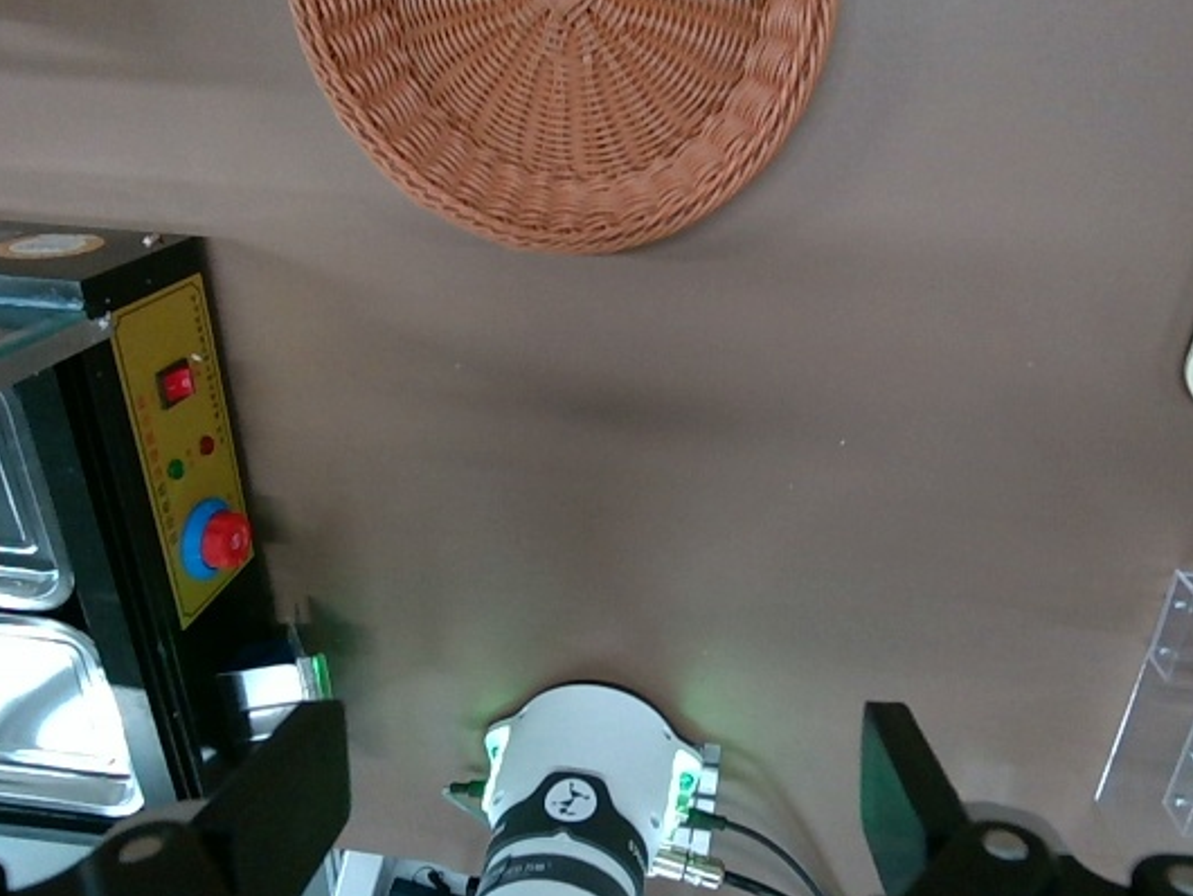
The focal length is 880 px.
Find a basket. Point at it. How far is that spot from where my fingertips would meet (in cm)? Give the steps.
Where the fingertips would meet: at (612, 714), depth ≈ 16.3 cm
Basket: at (559, 46), depth ≈ 50.7 cm
Forward = object depth - fingertip depth = 50.7 - 16.3 = 34.4 cm
Right of the fingertips ≈ -5.6 cm
Down from the fingertips ≈ -27.9 cm
Total distance = √(forward² + right² + down²) = √(34.4² + (-5.6)² + (-27.9)²) = 44.6 cm
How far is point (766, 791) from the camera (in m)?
0.762
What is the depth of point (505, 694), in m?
0.742
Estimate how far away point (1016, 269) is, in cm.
54.6
